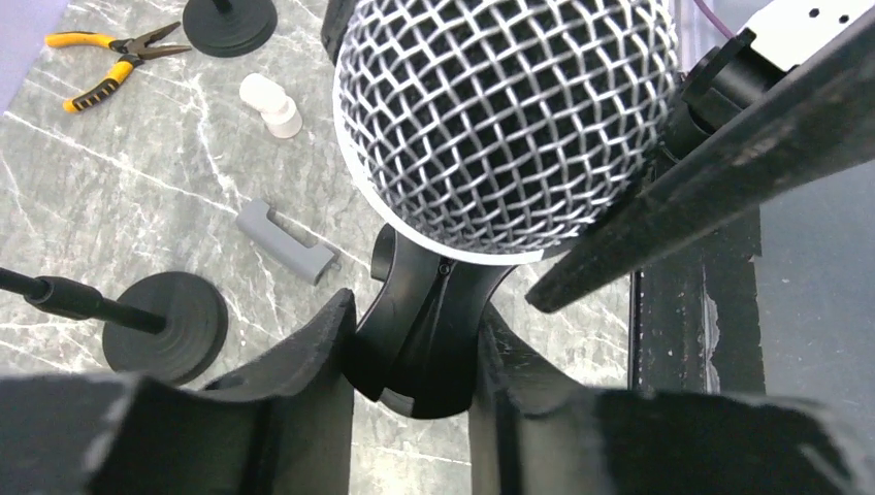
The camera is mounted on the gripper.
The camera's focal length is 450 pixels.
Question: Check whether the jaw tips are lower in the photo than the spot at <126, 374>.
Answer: No

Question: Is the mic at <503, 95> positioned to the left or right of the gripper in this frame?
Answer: Right

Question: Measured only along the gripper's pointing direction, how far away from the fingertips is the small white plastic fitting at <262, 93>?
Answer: Approximately 0.324 meters

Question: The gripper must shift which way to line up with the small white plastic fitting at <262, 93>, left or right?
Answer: Left

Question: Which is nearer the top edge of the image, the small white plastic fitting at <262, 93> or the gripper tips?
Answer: The small white plastic fitting at <262, 93>

